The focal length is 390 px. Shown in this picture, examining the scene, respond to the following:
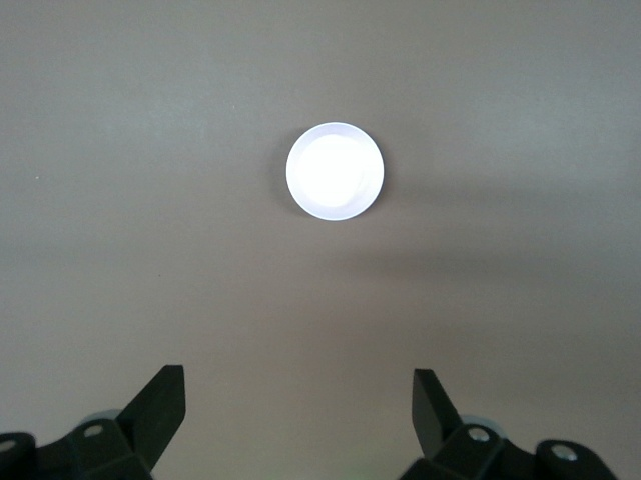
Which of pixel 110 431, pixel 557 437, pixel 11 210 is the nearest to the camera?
pixel 110 431

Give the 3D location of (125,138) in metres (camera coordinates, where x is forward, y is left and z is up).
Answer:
(0.512, 0.263, 0.141)

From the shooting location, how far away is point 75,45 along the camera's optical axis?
48.7 centimetres

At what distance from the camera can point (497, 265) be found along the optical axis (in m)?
0.545

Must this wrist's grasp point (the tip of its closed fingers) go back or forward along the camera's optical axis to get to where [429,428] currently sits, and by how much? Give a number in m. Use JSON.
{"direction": "back", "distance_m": 0.038}

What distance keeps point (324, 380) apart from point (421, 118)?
0.400 metres

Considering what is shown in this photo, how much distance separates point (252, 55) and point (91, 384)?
0.537 meters

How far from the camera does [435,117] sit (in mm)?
504

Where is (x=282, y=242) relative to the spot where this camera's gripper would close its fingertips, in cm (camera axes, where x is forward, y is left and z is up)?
(37.8, 4.6, 6.5)

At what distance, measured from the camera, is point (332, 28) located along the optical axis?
48.2 centimetres

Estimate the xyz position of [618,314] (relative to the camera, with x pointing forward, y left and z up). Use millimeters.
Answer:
(557, -427, -102)

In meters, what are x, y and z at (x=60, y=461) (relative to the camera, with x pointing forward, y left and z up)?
(0.099, 0.068, -0.056)

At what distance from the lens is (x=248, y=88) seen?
1.635 ft

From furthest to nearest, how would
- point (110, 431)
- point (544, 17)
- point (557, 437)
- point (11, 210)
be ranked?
1. point (557, 437)
2. point (11, 210)
3. point (544, 17)
4. point (110, 431)

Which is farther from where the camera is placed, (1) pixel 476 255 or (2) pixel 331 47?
(1) pixel 476 255

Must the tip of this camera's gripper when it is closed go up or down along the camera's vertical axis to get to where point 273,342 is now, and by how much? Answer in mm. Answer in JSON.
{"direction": "down", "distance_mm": 83}

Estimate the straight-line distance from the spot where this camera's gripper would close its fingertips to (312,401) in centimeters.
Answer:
46.5

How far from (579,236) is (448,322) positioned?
0.709 feet

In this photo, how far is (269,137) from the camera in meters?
0.513

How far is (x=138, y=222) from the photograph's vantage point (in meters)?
0.536

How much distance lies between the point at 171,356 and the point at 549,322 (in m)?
0.560

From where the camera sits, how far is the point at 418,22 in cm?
47.9

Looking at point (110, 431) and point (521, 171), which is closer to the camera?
point (110, 431)

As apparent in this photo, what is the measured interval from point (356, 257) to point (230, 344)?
0.743 feet

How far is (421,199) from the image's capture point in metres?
0.528

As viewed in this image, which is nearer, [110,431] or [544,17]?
[110,431]

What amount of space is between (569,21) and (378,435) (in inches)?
24.81
